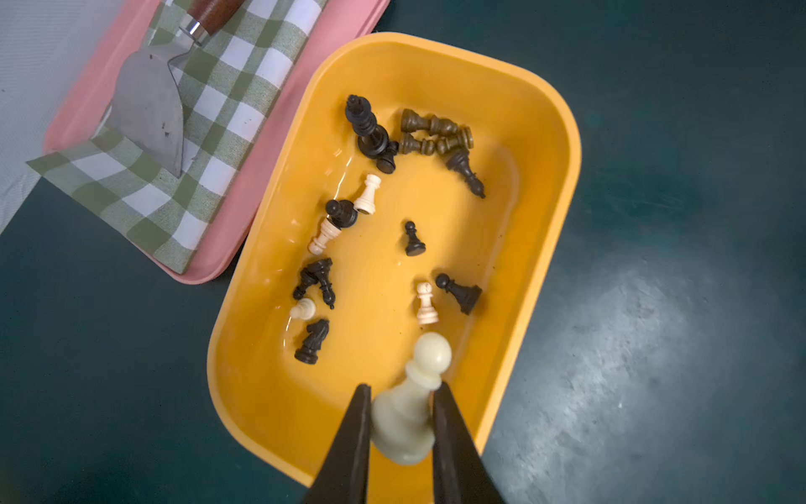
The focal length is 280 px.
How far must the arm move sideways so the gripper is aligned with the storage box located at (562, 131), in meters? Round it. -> right by 0.09
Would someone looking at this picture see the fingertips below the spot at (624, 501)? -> no
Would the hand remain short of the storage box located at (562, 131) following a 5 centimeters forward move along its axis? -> yes
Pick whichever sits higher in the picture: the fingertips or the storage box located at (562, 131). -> the storage box located at (562, 131)
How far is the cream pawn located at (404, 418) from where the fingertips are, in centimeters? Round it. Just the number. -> 1
